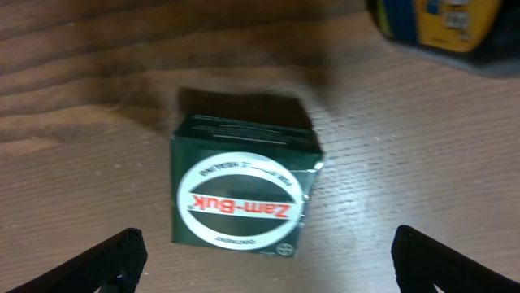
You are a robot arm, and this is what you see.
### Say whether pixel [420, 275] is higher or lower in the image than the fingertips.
lower

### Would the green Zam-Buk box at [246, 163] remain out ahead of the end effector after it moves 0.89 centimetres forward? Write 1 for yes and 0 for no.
1

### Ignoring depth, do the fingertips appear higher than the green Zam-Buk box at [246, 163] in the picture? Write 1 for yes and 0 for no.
0

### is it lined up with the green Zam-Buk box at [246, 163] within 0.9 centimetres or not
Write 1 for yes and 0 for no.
0

